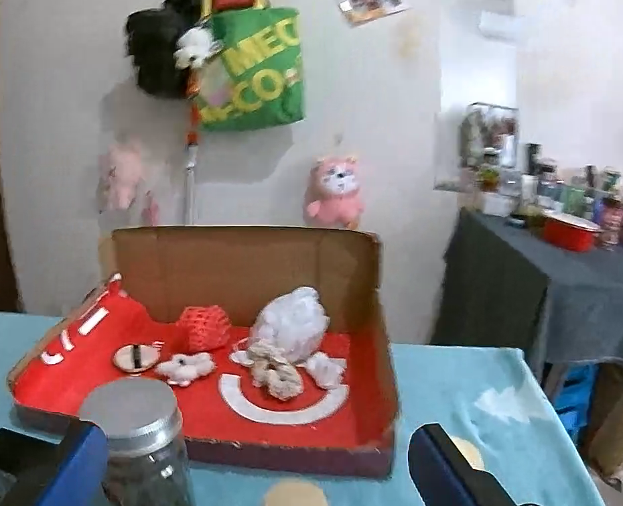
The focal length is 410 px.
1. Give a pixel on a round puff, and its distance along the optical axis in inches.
135,356, 17.4 inches
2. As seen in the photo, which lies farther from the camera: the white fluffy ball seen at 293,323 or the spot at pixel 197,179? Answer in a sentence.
The spot at pixel 197,179 sits farther back.
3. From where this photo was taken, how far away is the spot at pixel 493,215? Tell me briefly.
Somewhere near 49.8 inches.
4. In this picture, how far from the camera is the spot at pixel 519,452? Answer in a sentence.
Its depth is about 12.9 inches.
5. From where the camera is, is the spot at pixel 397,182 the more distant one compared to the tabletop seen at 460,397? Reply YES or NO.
YES.
